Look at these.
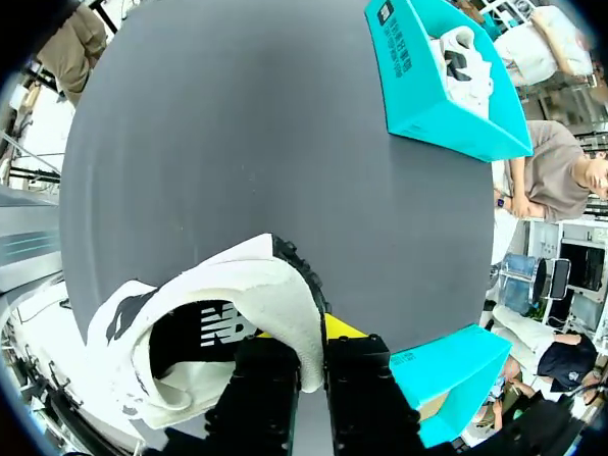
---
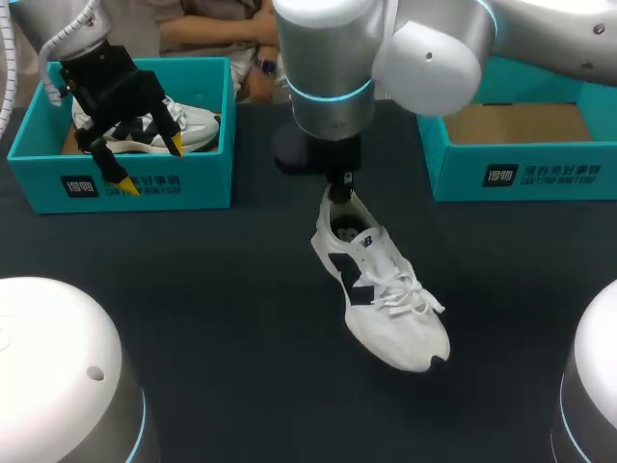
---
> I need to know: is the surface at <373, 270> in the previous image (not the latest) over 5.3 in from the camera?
yes
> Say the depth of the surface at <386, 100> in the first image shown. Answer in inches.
~11.7 in
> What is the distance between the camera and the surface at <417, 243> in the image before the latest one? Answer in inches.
~12.9 in
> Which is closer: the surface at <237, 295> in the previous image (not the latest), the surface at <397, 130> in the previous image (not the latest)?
the surface at <237, 295> in the previous image (not the latest)
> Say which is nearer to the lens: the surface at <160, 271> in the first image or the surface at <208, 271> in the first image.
the surface at <208, 271> in the first image
